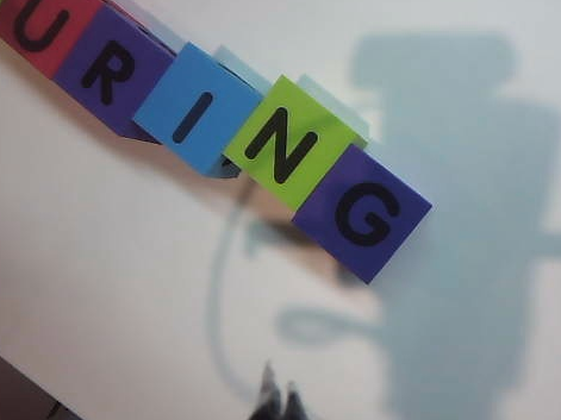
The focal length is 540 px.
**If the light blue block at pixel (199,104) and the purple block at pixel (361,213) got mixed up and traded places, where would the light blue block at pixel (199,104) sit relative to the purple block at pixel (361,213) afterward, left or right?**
right

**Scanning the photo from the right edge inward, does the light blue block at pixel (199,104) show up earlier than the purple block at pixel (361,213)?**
no

